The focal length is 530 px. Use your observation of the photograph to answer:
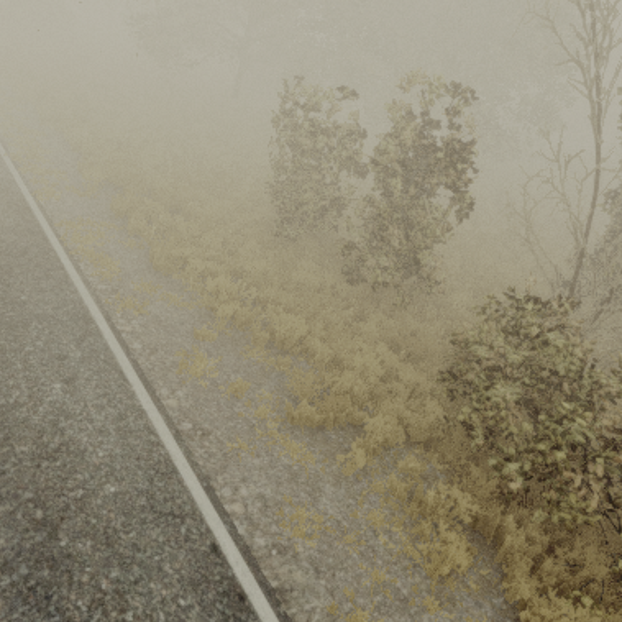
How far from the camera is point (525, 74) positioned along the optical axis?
27661 millimetres

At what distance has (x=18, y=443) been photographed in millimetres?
6112

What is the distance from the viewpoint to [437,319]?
40.9 ft

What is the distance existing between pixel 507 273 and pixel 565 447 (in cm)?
1022

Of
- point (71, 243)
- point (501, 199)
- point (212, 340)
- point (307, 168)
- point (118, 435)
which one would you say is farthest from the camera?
point (501, 199)

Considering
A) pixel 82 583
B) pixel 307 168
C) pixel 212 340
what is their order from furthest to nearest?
1. pixel 307 168
2. pixel 212 340
3. pixel 82 583

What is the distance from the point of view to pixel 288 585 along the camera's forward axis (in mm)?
5764

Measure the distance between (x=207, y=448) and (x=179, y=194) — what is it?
30.7 ft

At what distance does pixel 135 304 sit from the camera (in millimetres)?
9561

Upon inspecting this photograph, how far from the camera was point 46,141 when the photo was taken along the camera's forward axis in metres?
16.8

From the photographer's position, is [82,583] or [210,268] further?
[210,268]

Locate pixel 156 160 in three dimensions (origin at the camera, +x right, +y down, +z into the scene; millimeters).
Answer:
(-5084, -4973, 16914)

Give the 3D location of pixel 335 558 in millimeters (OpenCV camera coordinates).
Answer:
(276, 2870, 6225)

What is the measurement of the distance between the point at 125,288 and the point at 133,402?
3.57 meters

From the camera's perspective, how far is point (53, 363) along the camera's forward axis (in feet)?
24.6

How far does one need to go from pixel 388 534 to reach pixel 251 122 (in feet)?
77.4

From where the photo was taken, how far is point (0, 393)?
6.70 meters

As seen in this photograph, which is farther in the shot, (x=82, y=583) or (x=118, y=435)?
(x=118, y=435)

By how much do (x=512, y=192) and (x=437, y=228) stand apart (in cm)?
1884

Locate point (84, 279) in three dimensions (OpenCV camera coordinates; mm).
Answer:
(-4333, -604, 9866)

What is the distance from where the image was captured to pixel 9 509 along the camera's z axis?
17.7 feet

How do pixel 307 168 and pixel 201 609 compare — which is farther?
pixel 307 168
